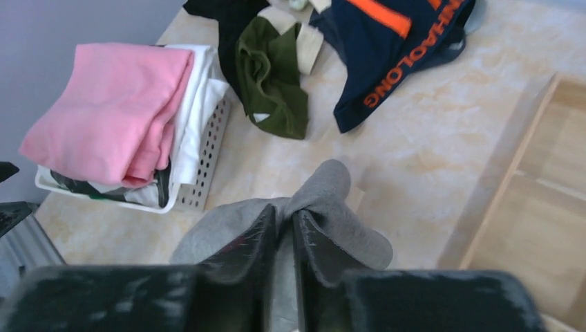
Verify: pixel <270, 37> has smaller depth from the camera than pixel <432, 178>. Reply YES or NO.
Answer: NO
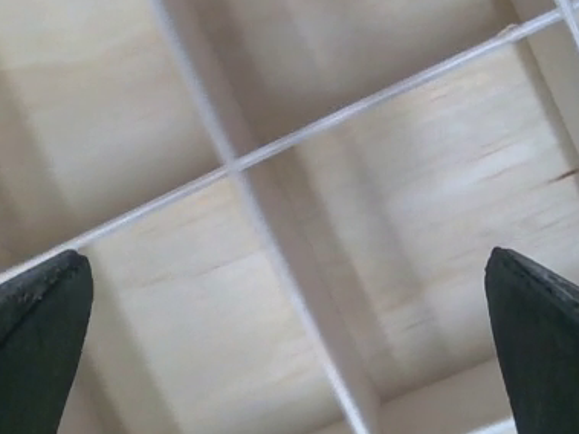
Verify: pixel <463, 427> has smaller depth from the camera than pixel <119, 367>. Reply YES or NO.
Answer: YES
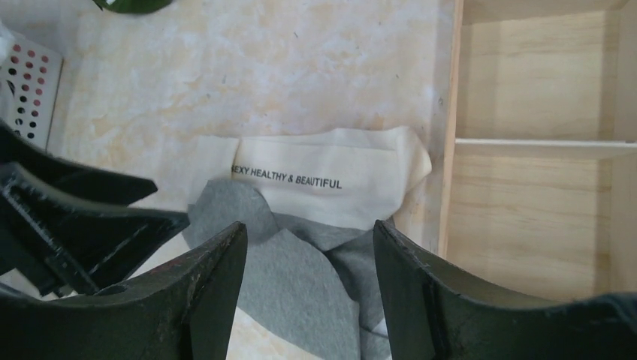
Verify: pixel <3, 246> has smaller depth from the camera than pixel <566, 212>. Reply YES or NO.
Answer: YES
